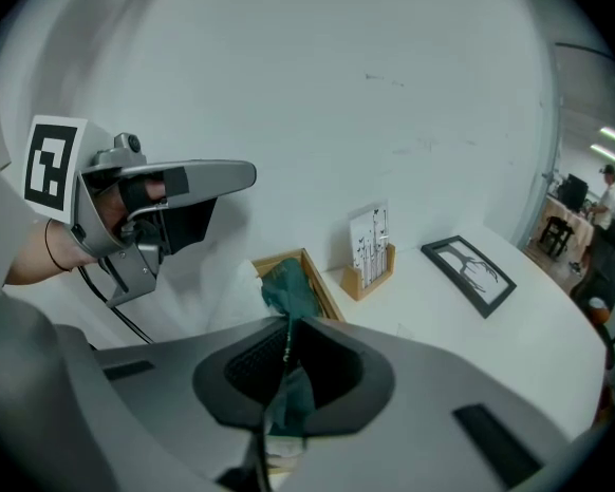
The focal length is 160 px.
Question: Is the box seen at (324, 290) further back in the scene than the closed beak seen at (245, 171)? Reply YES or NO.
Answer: YES.

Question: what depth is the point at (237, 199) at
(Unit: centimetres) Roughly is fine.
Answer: 20 cm.

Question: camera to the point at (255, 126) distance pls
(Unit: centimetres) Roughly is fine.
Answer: 15 cm.

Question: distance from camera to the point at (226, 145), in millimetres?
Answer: 157 mm.

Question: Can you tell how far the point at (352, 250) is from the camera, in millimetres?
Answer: 242 mm.

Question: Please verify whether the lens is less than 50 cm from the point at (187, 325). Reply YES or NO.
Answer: YES.

